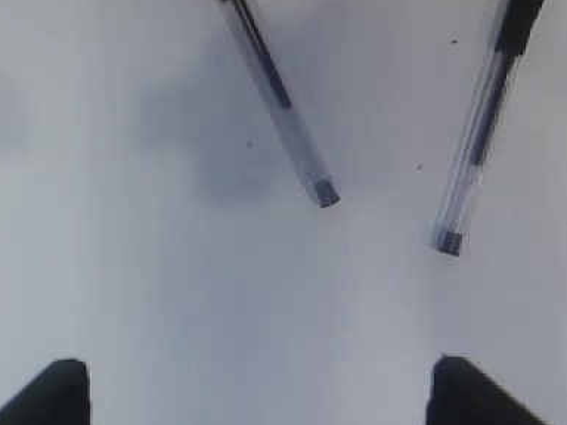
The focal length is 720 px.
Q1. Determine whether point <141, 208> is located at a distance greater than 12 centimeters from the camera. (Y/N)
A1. Y

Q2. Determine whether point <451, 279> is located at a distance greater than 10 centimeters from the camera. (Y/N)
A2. Y

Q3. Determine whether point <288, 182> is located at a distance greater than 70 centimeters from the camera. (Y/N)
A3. N

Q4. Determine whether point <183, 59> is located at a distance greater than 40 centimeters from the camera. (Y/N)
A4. N

